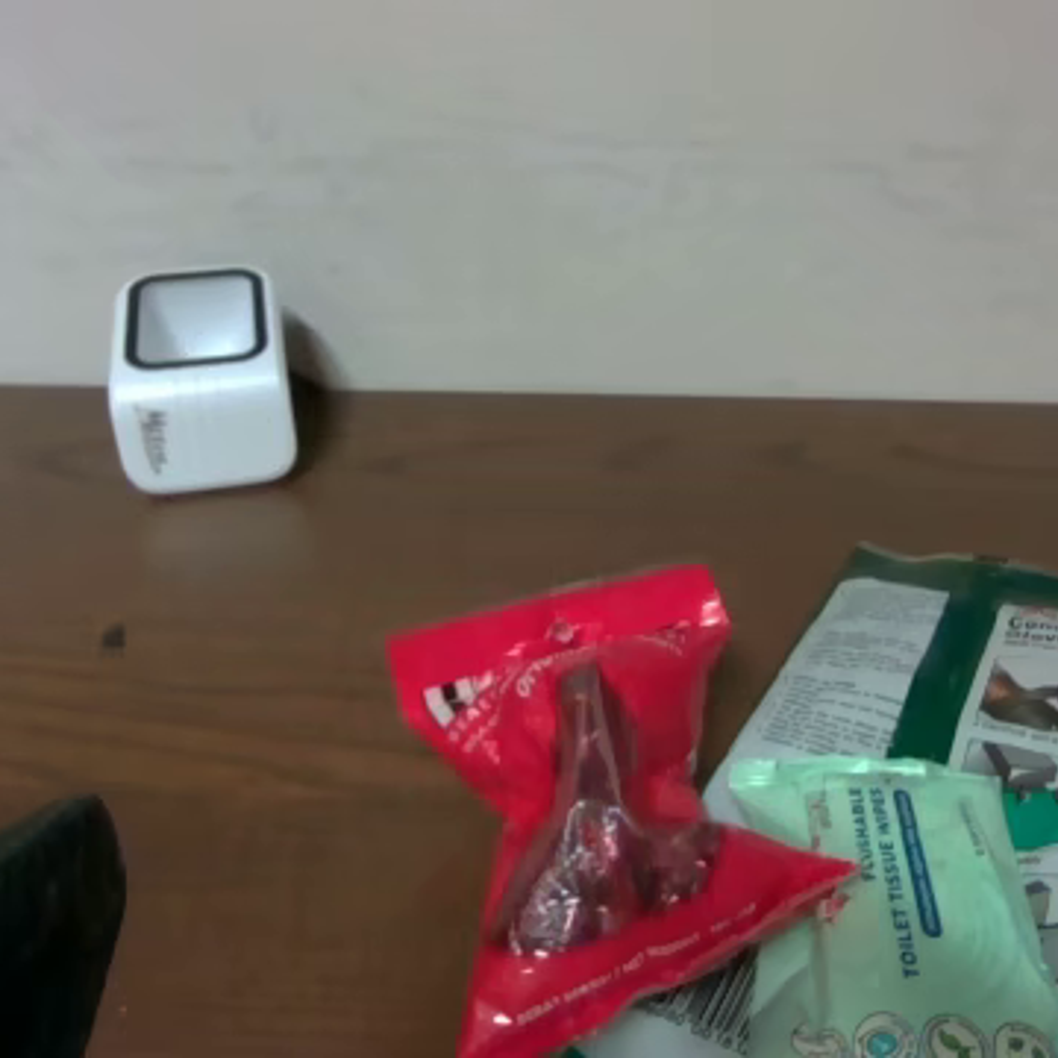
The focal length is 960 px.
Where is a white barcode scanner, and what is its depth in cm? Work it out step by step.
Location: (201, 377)
Edge pixels: (111, 392), (286, 367)
Span in the image = √((286 − 111)² + (392 − 367)²) = 177 px
Real span ≈ 8.4 cm
Distance = focal length × real span / span in the image = 960 × 8.4 / 177 = 45.6 cm
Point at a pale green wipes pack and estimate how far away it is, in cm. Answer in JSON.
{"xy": [906, 974], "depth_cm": 22.3}
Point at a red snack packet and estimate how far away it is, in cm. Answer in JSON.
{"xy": [553, 689], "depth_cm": 27.1}
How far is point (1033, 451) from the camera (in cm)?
54.4
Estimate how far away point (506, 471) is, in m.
0.524
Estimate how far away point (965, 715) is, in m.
0.319
